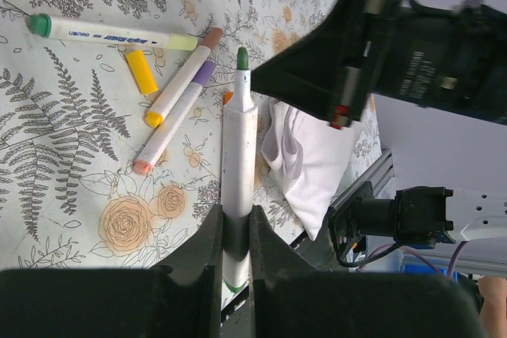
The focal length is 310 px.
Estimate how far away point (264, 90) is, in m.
0.262
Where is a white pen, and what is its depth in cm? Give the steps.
Location: (238, 139)
Edges: (221, 169), (254, 170)
Apparent span = sqrt((254 - 221)^2 + (170 - 169)^2) = 33 px
Actual span: about 1.2 cm
Distance from the camera = focal length * actual span / apparent span = 310 * 1.2 / 33 = 11.3 cm
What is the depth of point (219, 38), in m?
0.283
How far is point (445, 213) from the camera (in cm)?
41.8
